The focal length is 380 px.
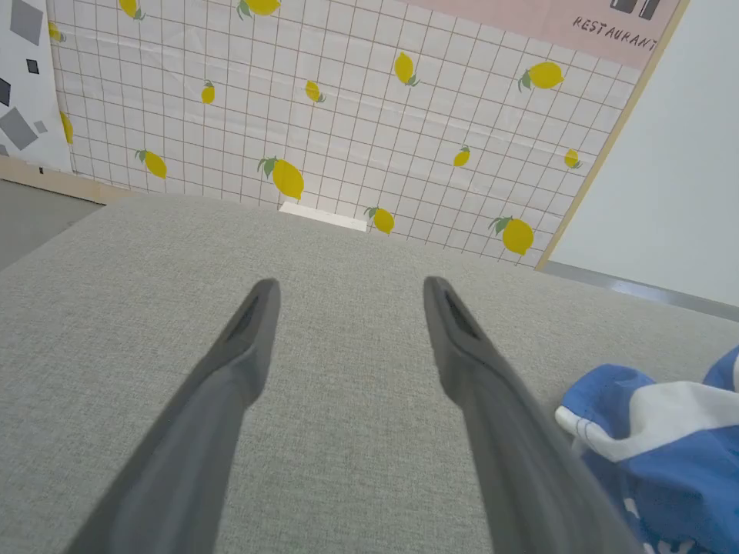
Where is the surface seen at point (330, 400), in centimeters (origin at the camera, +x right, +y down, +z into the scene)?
(-2.4, 7.4, 23.0)

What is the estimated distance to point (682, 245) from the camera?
3.837 ft

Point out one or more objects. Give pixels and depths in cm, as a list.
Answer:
- garment (699, 438): 20.1 cm
- lemon-patterned partition (338, 115): 81.9 cm

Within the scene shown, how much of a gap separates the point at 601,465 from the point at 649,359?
0.569ft

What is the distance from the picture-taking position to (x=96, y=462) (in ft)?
0.56

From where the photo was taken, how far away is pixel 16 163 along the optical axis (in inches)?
35.63

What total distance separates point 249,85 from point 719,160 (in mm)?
1213

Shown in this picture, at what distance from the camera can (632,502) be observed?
21.3 centimetres

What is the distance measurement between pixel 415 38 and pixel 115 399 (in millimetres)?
797

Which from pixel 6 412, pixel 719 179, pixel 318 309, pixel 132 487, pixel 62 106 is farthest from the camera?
pixel 719 179

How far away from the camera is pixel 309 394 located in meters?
0.23

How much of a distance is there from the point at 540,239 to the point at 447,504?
881 mm

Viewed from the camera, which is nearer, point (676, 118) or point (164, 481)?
point (164, 481)

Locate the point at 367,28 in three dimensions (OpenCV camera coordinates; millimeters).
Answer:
(-4, -492, 727)

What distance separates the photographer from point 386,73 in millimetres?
772

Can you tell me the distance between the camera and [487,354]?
0.09 metres

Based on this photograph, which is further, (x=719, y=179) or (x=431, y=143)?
(x=719, y=179)

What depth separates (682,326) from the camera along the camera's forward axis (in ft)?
1.43
